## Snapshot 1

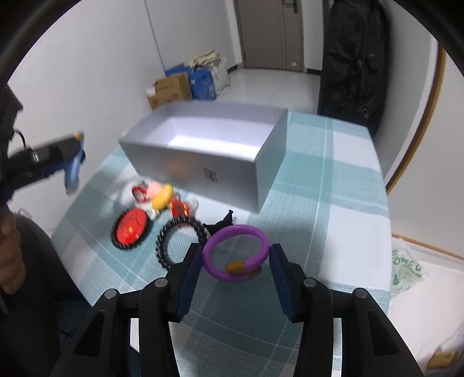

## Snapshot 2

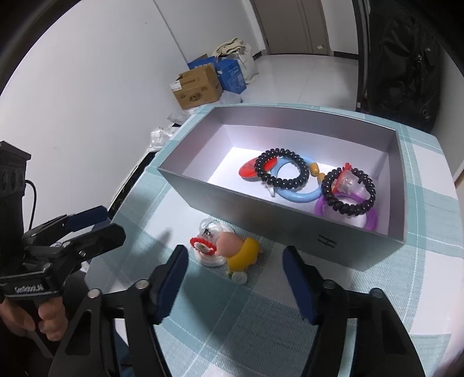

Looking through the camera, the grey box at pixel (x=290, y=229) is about 10.6 cm away.
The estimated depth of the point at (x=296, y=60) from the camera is 145.8 cm.
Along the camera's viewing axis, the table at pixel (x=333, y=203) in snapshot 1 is 15.9 cm out.
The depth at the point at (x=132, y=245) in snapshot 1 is 15.3 cm.
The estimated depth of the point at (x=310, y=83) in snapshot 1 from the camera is 147.6 cm.
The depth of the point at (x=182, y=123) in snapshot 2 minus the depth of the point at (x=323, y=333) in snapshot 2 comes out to 98.8 cm.
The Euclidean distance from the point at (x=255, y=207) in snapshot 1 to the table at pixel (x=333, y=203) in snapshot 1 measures 7.9 cm.
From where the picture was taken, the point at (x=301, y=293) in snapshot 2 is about 7.5 cm away.
